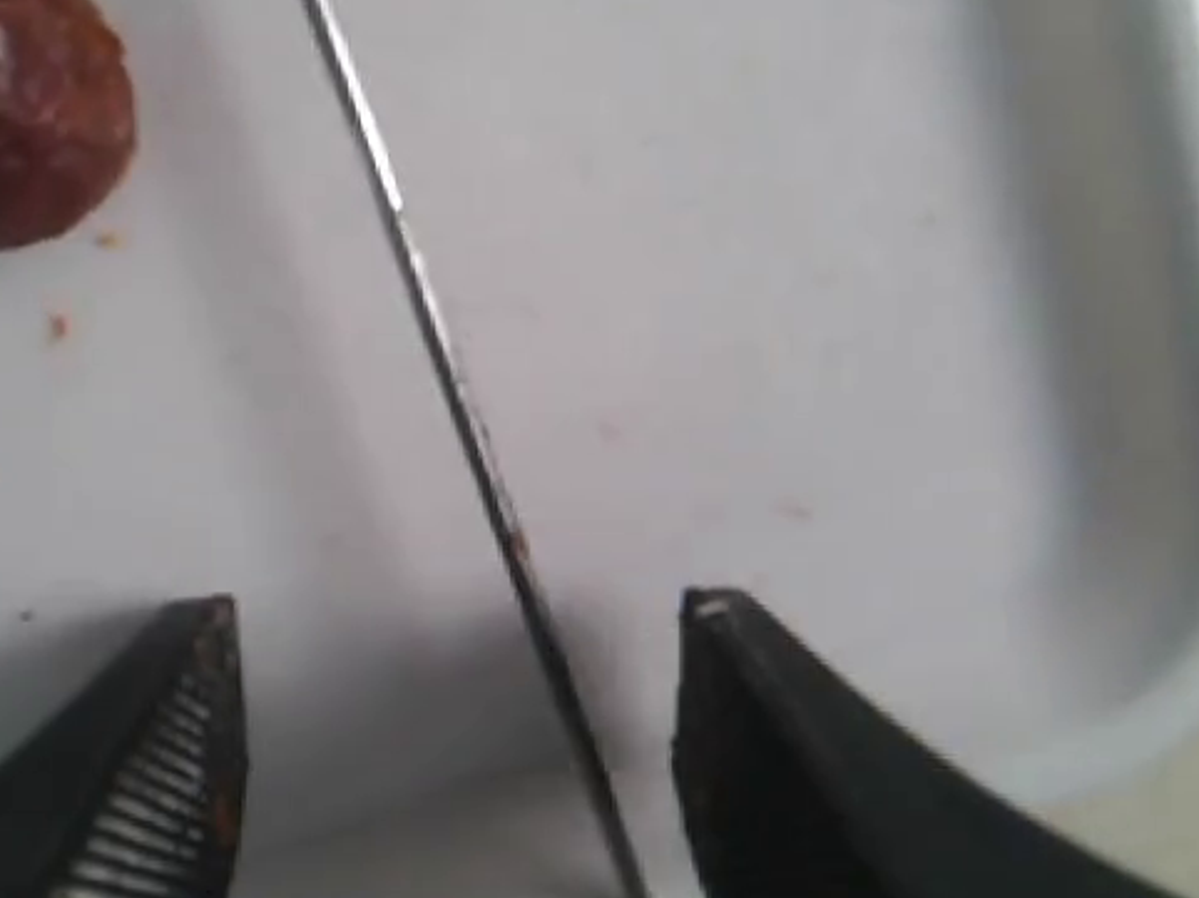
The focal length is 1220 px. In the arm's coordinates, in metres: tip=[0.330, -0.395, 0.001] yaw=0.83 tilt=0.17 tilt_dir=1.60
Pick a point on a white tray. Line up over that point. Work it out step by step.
White tray: pixel (812, 133)
Going straight down, the gripper lands at: (455, 658)
Offset right in the image: about 0.036 m
Offset up in the image: about 0.051 m
Image right, in the arm's axes = (cos(yaw), sin(yaw)) = (cos(0.83), sin(0.83)) = (0.675, 0.738)
Image up, in the arm's axes = (-sin(yaw), cos(yaw)) = (-0.738, 0.675)
Move = offset right * image right + offset up * image up = 0.036 * (0.675, 0.738) + 0.051 * (-0.738, 0.675) = (-0.013, 0.061) m
Target = tip + move = (0.330, -0.395) + (-0.013, 0.061) = (0.317, -0.334) m
Distance to move = sqrt((-0.013)^2 + 0.061^2) = 0.062 m
Lined up before moving (within 0.02 m)? 0.062 >= 0.02, so no
